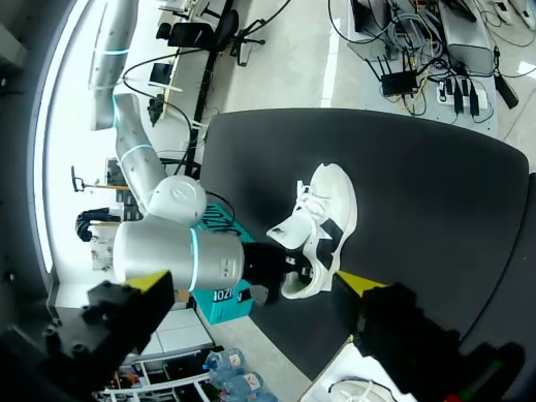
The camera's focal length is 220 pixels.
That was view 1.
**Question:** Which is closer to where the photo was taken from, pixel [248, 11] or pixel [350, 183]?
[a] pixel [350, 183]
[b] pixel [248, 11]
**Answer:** [a] pixel [350, 183]

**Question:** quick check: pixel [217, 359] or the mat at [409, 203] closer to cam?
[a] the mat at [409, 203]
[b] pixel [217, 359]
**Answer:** [a] the mat at [409, 203]

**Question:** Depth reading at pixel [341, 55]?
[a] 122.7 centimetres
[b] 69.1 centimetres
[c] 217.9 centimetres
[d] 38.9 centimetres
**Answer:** [a] 122.7 centimetres

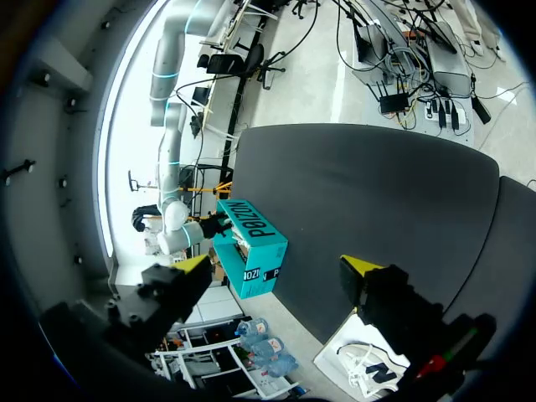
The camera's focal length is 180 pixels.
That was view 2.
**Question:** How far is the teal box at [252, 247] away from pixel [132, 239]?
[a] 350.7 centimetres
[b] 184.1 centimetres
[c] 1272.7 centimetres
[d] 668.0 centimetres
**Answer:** [a] 350.7 centimetres

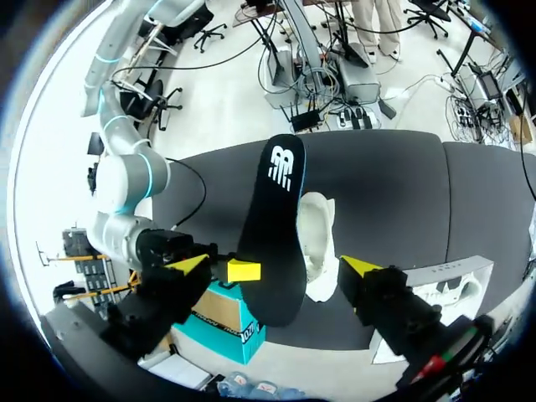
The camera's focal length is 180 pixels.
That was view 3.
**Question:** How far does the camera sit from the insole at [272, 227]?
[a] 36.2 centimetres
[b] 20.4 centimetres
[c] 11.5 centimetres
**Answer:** [b] 20.4 centimetres

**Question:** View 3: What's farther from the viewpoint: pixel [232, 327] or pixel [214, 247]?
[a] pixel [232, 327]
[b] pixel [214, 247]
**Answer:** [a] pixel [232, 327]

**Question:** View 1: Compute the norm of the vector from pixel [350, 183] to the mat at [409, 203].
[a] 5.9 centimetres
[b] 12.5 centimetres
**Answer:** [b] 12.5 centimetres

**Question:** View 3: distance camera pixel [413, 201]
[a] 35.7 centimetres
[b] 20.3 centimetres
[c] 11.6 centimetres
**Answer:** [a] 35.7 centimetres

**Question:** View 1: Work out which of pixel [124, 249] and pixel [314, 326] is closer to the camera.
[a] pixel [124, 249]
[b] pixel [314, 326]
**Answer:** [a] pixel [124, 249]

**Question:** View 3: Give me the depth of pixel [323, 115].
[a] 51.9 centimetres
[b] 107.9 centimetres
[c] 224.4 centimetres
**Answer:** [b] 107.9 centimetres

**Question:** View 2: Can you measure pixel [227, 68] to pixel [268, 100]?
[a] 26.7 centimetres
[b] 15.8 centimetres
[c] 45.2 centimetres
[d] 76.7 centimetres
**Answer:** [d] 76.7 centimetres

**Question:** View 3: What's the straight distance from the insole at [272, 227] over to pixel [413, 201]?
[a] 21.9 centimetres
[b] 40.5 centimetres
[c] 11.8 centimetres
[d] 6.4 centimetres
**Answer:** [b] 40.5 centimetres

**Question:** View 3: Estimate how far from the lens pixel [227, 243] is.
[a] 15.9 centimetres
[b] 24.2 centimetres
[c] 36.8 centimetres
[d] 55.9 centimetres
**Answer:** [d] 55.9 centimetres

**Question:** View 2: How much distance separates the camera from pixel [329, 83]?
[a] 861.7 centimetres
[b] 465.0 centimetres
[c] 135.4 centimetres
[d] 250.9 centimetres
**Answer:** [c] 135.4 centimetres

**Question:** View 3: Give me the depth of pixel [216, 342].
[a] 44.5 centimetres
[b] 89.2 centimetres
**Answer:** [a] 44.5 centimetres

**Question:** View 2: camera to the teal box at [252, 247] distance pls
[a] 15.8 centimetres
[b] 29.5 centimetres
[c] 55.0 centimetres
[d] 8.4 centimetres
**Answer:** [c] 55.0 centimetres

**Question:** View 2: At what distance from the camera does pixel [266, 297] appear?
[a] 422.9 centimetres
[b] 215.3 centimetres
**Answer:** [b] 215.3 centimetres

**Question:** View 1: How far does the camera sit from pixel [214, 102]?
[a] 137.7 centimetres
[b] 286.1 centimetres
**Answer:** [b] 286.1 centimetres

